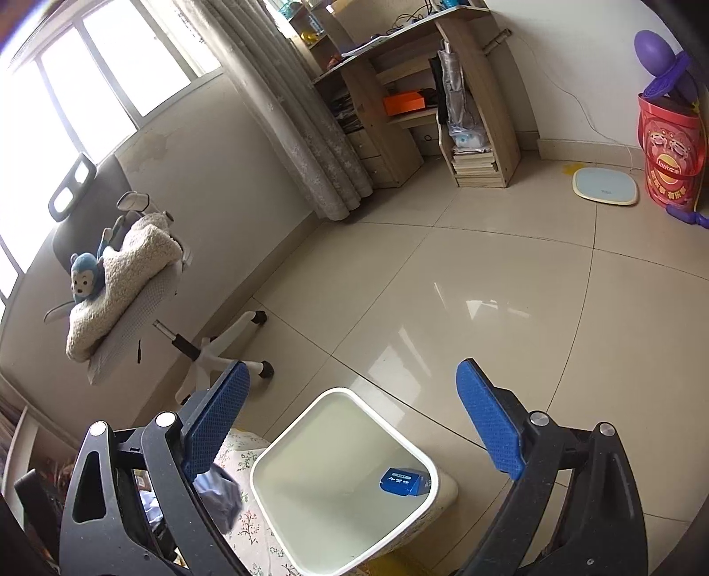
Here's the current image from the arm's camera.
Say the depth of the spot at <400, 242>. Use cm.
That's 101.6 centimetres.
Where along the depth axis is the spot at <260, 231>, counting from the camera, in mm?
1349 millimetres.
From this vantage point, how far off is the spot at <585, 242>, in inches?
Roughly 21.8 inches.
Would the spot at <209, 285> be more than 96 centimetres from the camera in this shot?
Yep.
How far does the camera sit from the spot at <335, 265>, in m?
Estimated at 1.133 metres.
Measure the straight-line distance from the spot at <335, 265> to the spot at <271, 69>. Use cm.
About 94.3 centimetres apart.
